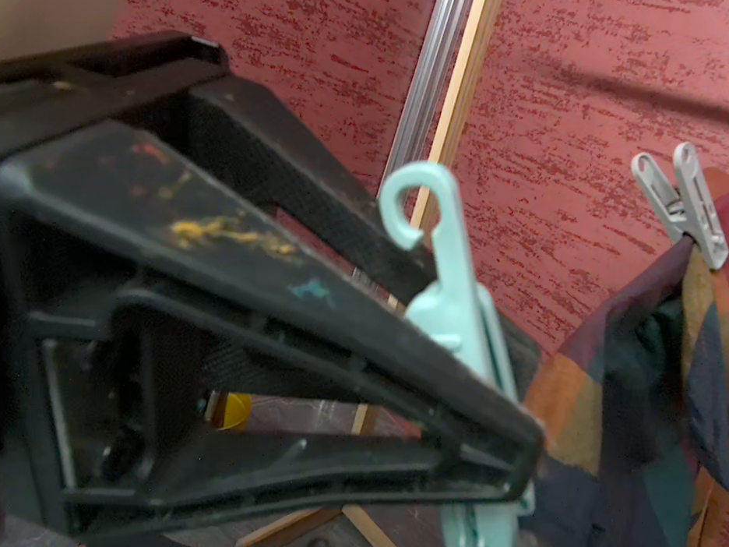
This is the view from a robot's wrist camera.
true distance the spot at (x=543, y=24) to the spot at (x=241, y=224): 67 centimetres.
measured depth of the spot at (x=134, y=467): 9 centimetres.
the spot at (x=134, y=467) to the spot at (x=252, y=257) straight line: 5 centimetres.
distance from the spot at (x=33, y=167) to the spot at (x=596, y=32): 65 centimetres.
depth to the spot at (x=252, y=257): 7 centimetres.
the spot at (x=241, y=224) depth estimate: 8 centimetres.
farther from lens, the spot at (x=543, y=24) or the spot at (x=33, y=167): The spot at (x=543, y=24).
